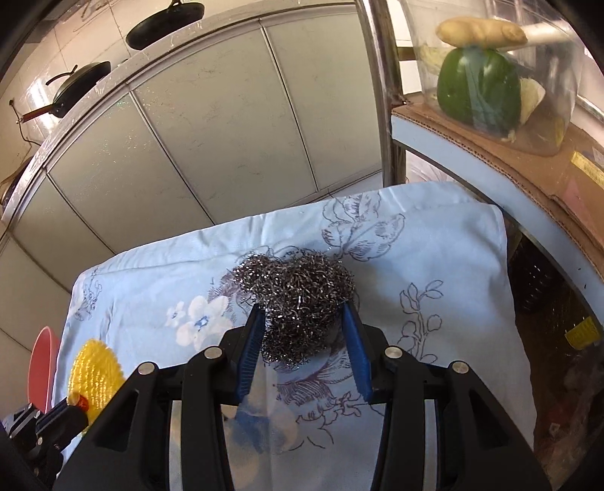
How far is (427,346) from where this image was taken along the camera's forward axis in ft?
0.35

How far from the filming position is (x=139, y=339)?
0.530 ft

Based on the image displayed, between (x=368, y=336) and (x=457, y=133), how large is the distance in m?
0.20

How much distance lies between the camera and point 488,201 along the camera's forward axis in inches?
6.34

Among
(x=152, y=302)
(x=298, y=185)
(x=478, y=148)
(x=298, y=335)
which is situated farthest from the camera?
(x=298, y=185)

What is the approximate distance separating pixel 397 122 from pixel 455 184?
12.4 cm

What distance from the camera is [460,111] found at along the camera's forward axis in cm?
15.7

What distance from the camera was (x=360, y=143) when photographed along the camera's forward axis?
0.80 meters

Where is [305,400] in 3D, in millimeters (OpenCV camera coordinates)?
(2, 85, 110)

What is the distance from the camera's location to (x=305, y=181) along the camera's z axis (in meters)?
0.82

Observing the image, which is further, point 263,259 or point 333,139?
point 333,139

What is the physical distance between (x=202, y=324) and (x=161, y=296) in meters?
0.06

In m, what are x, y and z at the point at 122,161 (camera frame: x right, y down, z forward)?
(-0.526, -0.258, 0.493)

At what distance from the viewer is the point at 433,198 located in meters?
0.15

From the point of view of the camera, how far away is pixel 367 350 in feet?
0.25

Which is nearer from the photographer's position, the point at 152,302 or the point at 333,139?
the point at 152,302

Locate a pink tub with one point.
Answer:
(43,370)

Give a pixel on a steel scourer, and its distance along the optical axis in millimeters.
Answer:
(298,298), 111 millimeters

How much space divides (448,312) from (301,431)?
4.18 inches
